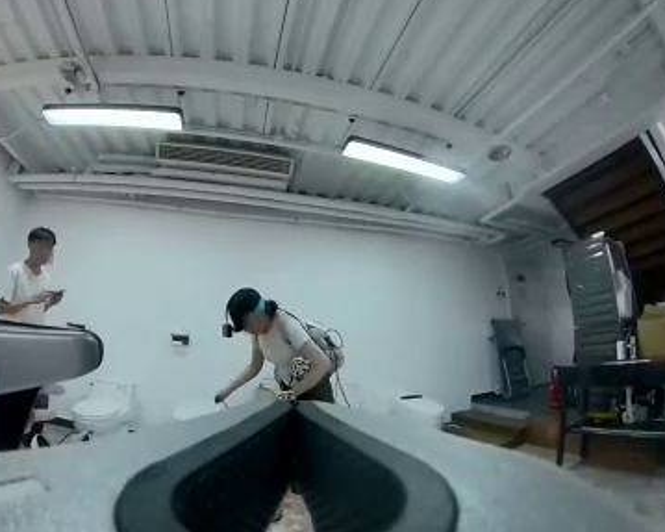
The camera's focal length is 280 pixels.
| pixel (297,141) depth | 2.264 m |
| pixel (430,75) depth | 1.789 m |
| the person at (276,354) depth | 1.431 m |
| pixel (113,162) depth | 2.293 m |
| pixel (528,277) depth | 4.459 m |
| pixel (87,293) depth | 2.295 m |
